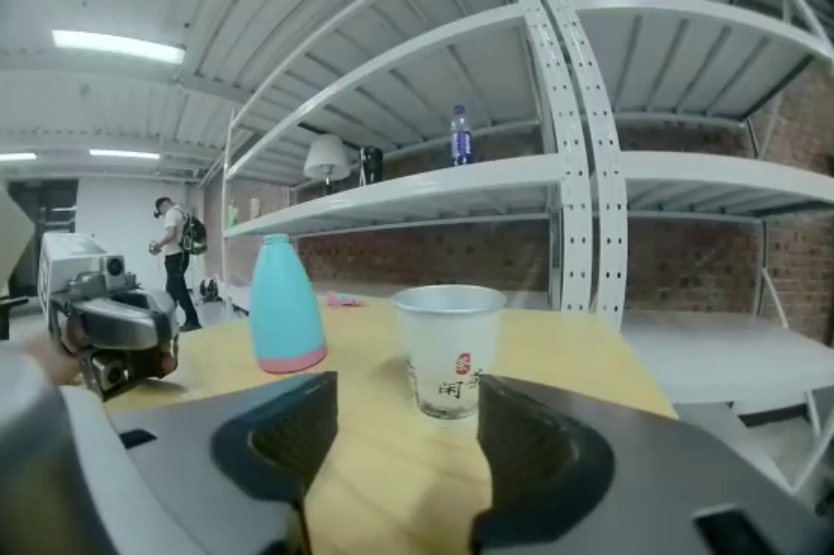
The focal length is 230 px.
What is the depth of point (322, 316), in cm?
40.6
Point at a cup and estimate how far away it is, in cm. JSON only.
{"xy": [447, 351], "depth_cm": 12.5}
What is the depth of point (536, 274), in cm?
94.4
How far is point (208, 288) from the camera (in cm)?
324.8
